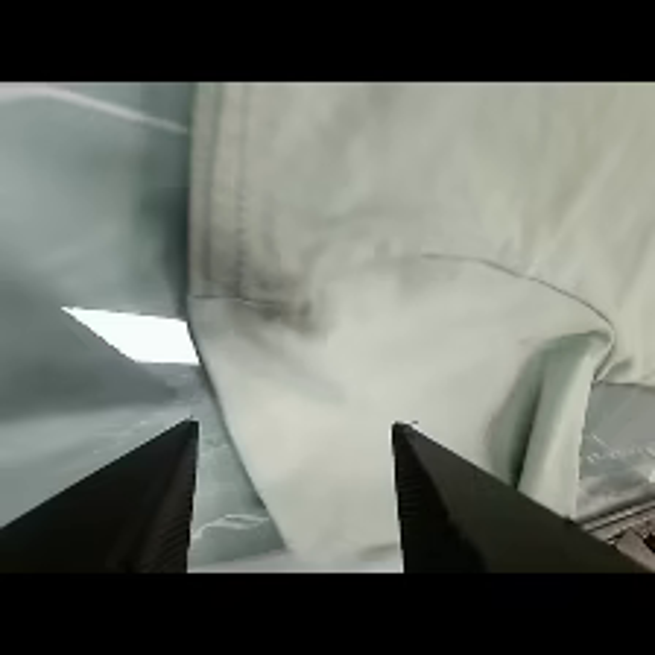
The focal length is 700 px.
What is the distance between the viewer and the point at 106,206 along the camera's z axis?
0.139 m

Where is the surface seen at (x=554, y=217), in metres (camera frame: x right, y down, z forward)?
(0.084, -0.041, 0.236)

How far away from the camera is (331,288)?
191mm

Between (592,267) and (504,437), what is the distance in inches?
3.79

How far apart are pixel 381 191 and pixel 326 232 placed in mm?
18

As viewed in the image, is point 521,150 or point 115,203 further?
point 521,150

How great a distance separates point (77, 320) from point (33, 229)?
2.5cm

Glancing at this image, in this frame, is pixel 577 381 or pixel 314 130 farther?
pixel 577 381

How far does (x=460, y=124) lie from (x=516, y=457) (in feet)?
0.736

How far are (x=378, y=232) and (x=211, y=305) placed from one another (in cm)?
5.1

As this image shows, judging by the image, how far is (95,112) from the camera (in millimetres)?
127

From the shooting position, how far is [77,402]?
0.543 ft

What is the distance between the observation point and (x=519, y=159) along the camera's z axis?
0.204m

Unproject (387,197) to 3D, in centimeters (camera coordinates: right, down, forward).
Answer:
(2.1, -3.7, 18.1)

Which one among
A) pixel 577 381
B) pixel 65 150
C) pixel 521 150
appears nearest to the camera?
pixel 65 150

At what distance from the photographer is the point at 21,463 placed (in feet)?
0.551

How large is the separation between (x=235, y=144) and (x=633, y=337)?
0.271m

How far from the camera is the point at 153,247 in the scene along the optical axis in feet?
0.497

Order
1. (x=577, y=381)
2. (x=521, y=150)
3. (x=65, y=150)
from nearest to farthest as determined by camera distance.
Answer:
(x=65, y=150)
(x=521, y=150)
(x=577, y=381)

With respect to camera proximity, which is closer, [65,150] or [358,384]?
[65,150]

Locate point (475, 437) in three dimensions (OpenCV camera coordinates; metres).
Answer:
(0.076, 0.044, 0.314)

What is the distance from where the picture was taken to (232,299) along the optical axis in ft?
0.563

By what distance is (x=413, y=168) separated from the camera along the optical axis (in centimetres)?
18.0
